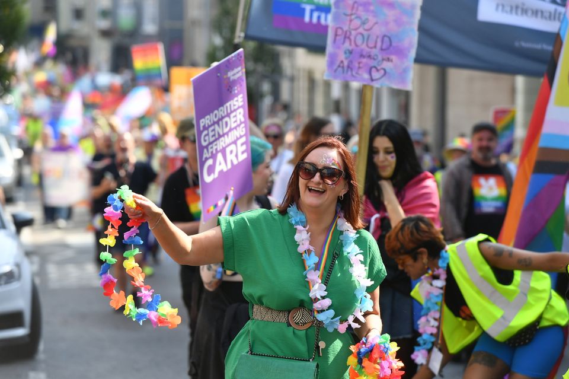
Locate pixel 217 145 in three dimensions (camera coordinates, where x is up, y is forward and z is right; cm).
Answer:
(25, 533, -37)

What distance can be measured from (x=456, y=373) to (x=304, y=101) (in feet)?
111

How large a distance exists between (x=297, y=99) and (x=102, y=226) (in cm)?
3262

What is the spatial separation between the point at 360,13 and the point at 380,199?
3.63 ft

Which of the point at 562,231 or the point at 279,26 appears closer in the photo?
the point at 562,231

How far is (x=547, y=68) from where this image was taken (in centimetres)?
576

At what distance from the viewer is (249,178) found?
5.42 m

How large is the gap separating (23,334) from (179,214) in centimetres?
201

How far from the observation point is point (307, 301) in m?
3.65

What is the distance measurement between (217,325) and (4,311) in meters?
2.94

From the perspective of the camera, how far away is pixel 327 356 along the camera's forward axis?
3.71 metres

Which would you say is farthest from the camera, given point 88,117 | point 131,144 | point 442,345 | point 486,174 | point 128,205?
point 88,117

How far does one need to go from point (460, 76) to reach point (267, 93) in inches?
521

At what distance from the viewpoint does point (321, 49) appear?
700 cm

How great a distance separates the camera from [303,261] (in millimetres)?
3695

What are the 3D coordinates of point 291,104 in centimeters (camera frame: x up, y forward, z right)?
(358, 4081, 31)

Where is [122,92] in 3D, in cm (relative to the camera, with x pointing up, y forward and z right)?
(435, 4325, -725)

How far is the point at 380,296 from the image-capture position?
17.8ft

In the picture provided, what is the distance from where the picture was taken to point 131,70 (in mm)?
76688

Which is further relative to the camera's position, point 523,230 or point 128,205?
point 523,230

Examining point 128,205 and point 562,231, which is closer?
point 128,205

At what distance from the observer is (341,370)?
3.74 m

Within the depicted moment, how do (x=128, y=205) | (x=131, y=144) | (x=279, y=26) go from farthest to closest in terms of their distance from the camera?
(x=131, y=144), (x=279, y=26), (x=128, y=205)
